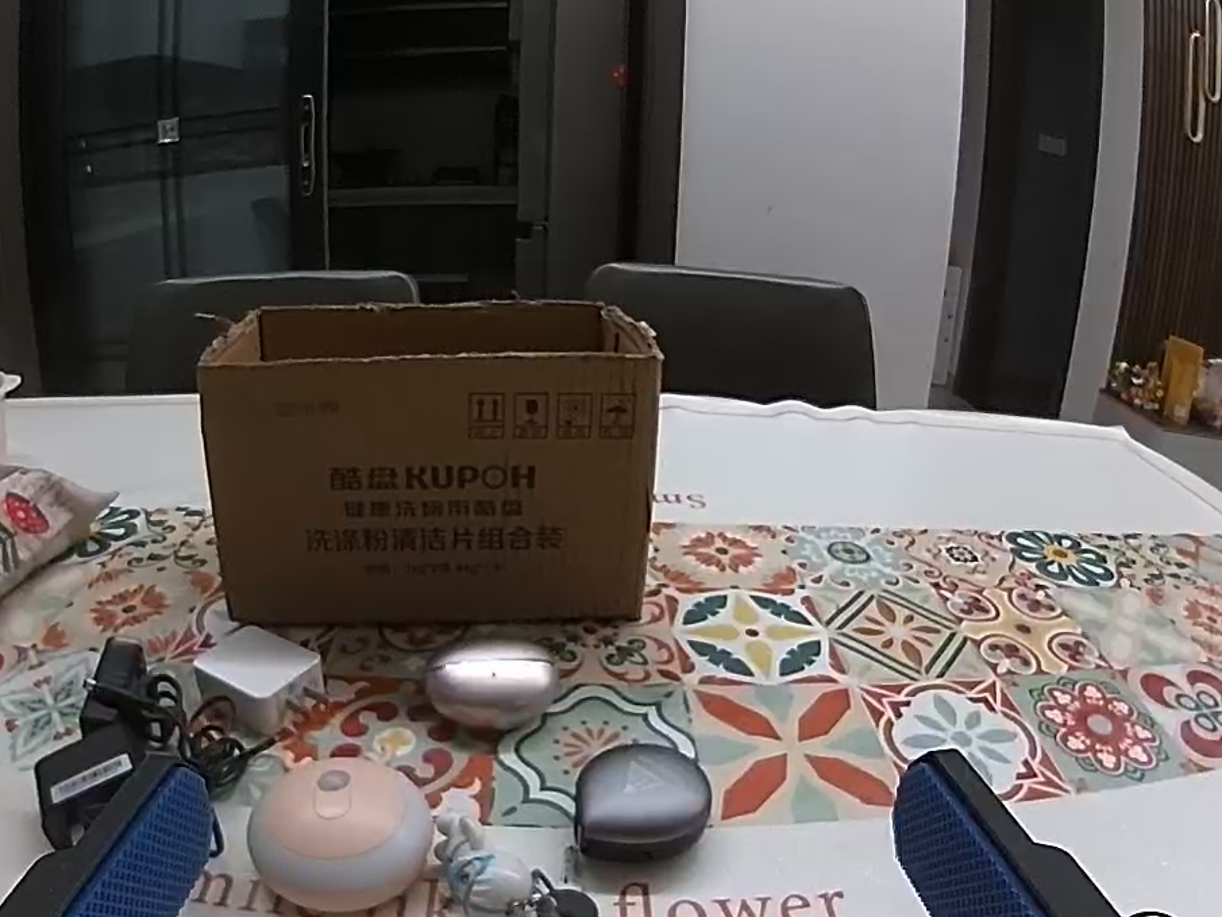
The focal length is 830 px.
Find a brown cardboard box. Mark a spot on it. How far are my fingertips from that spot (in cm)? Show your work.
Where the fingertips would meet: at (555, 750), depth: about 12.9 cm
Brown cardboard box: at (397, 459), depth: about 39.8 cm
Forward = object depth - fingertip depth = 39.8 - 12.9 = 26.9 cm
Right of the fingertips: about -7.4 cm
Down from the fingertips: about -6.6 cm
Total distance = sqrt(forward^2 + right^2 + down^2) = sqrt(26.9^2 + (-7.4)^2 + (-6.6)^2) = 28.7 cm
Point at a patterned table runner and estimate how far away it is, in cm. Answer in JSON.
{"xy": [809, 661], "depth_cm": 42.4}
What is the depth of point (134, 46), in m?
1.445
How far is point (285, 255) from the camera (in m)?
1.669
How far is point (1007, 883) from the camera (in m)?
0.074
